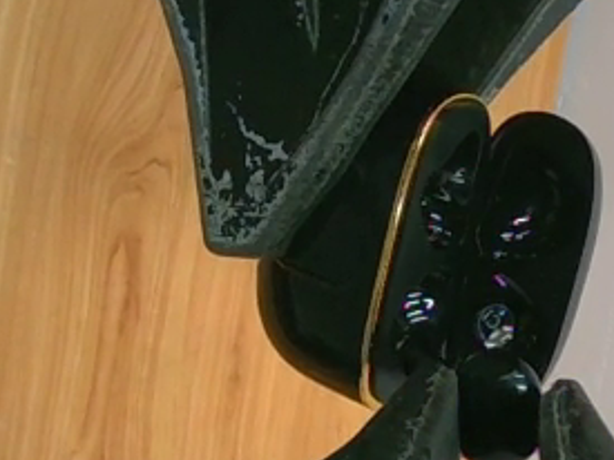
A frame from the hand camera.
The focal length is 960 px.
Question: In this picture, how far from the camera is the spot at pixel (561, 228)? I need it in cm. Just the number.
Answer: 15.6

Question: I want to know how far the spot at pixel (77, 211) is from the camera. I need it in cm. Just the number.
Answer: 49.5

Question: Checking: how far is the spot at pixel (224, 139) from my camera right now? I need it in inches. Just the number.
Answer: 6.1

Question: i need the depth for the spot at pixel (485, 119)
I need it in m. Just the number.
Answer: 0.153

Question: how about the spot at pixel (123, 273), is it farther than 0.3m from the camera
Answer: Yes

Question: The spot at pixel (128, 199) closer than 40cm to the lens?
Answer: No

